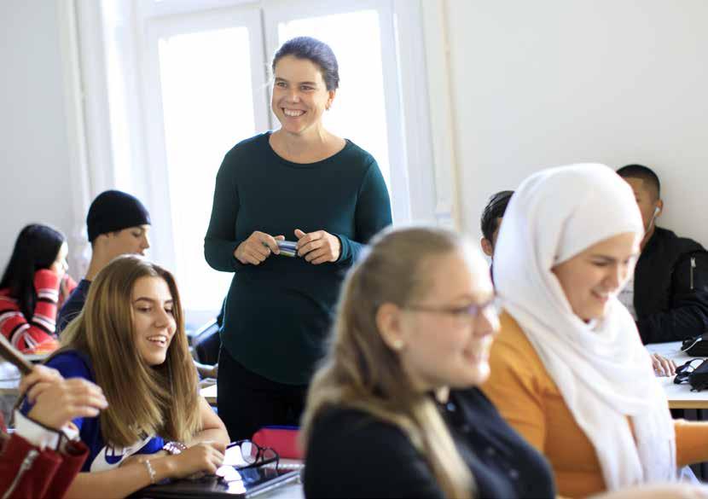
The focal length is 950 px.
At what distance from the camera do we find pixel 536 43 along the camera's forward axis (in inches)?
180

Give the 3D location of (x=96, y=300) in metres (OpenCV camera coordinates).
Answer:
(-0.66, 0.13, 2.42)

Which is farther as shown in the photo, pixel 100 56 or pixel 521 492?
pixel 100 56

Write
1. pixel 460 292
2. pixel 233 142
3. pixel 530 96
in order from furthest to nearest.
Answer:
1. pixel 233 142
2. pixel 530 96
3. pixel 460 292

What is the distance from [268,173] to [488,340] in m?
1.46

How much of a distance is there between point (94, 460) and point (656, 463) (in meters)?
1.27

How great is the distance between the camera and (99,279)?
246 cm

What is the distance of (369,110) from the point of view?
5129 millimetres

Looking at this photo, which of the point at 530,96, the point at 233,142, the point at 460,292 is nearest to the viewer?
the point at 460,292

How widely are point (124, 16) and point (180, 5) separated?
0.37 metres

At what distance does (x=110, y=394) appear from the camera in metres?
2.31

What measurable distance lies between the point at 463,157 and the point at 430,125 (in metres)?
0.25

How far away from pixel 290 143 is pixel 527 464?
156 cm

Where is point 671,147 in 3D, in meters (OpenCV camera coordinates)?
(1.48, -0.47, 4.42)

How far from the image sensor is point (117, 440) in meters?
2.27

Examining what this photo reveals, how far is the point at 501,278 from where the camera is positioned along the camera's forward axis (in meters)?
2.02

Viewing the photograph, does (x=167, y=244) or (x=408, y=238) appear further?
(x=167, y=244)

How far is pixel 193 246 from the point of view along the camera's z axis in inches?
223

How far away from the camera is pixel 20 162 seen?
5695 millimetres

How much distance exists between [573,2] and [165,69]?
95.0 inches

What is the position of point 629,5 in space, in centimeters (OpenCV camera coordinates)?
(128, -114, 443)

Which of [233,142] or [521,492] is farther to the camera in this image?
[233,142]

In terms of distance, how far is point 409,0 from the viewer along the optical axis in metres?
4.84
